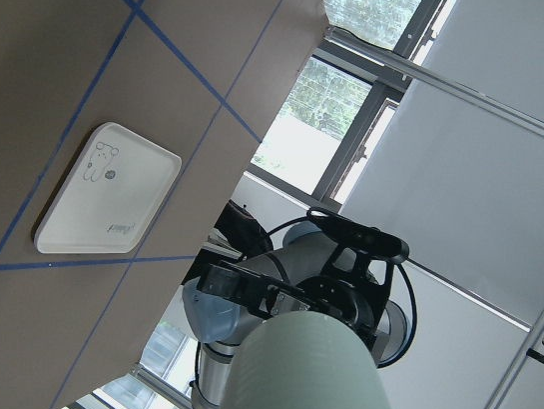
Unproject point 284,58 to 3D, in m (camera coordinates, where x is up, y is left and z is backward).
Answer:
(0.375, -0.033, -1.195)

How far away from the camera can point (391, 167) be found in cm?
173.2

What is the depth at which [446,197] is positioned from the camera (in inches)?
62.89

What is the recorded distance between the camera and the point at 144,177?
33.77 inches

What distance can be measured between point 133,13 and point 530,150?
4.331ft

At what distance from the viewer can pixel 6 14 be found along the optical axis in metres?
0.456

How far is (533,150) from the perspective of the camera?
146.5 centimetres

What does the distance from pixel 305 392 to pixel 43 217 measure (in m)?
0.633

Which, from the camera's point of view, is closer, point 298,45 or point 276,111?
point 298,45

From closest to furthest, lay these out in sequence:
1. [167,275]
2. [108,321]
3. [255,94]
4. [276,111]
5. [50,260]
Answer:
[50,260]
[108,321]
[255,94]
[167,275]
[276,111]

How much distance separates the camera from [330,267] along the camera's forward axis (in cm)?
47.5

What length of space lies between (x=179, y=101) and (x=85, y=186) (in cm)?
23.5

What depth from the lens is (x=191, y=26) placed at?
29.51 inches

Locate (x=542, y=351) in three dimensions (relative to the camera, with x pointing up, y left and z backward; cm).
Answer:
(-41.6, -76.7, -130.5)

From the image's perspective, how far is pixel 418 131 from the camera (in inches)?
64.47

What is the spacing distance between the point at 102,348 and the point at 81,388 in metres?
0.114

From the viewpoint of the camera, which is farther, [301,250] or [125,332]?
[125,332]

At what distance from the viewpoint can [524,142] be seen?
1473 millimetres

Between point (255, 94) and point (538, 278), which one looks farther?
point (538, 278)

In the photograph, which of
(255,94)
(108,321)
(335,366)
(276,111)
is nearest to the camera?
(335,366)

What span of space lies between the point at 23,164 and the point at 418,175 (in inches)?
53.56

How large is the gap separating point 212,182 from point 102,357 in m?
0.510

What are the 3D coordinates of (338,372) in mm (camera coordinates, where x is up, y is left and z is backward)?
(-50, -20, -137)
